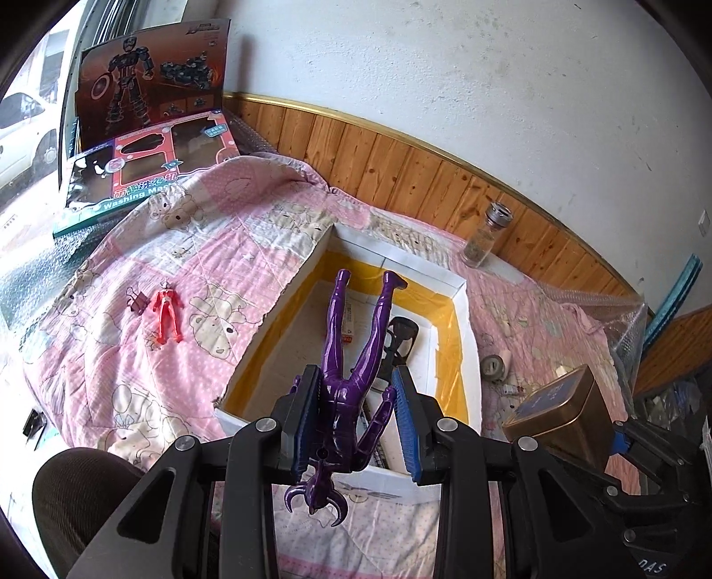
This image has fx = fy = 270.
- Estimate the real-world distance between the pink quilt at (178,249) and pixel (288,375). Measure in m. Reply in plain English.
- My estimate is 0.320 m.
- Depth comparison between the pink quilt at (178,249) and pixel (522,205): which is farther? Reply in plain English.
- Pixel (522,205) is more distant.
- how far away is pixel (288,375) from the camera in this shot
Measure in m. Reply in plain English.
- Approximately 0.337 m.
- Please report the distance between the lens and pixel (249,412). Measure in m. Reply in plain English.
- 0.280 m from the camera.
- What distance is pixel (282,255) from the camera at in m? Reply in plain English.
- I'd say 0.493 m.
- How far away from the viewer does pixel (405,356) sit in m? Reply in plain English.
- It's roughly 0.406 m from the lens.
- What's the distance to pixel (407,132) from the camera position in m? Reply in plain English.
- 0.609 m or so.
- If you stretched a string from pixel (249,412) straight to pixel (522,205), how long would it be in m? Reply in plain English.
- About 0.796 m.
